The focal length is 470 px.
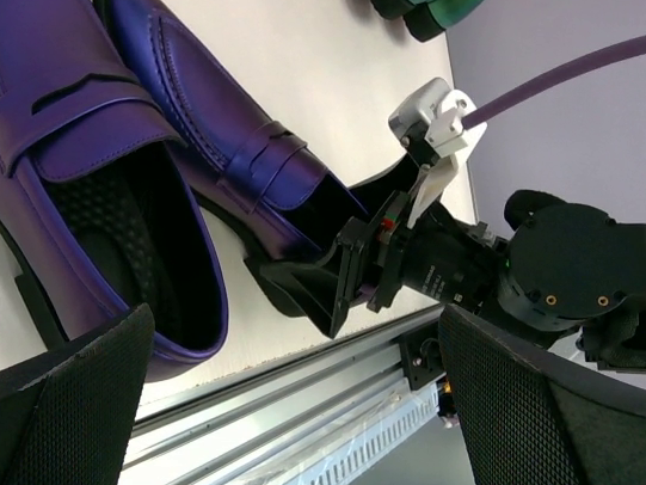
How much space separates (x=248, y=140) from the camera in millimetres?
310

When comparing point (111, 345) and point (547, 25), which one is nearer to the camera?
point (111, 345)

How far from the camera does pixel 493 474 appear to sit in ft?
0.361

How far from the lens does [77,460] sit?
0.095 m

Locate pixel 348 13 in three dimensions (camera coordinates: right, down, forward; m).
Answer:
(0.030, -0.279, 0.581)

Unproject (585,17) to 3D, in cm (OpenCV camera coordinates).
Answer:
(42.1, -36.0, 77.3)

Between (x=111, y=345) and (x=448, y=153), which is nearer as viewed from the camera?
(x=111, y=345)

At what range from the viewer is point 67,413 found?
0.092 m

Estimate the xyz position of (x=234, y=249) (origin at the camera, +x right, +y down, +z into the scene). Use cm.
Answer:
(-7.4, 0.6, 39.2)

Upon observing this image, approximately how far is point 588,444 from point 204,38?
410 millimetres

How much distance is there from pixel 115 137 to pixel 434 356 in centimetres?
48.1

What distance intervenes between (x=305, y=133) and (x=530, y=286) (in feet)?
1.015

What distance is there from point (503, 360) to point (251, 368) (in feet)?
1.013

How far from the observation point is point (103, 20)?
294 millimetres

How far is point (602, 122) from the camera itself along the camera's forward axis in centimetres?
76.9

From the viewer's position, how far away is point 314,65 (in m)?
0.514

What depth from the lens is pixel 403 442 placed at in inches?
21.18

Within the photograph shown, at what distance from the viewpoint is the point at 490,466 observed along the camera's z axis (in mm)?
112

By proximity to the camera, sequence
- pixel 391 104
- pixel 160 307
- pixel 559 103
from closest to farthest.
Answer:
pixel 160 307 < pixel 391 104 < pixel 559 103

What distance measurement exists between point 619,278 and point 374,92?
0.436 meters

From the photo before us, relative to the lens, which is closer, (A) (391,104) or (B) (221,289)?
(B) (221,289)

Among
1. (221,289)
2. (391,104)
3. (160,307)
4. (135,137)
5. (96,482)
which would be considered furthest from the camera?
(391,104)

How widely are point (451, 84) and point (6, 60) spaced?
2.347ft
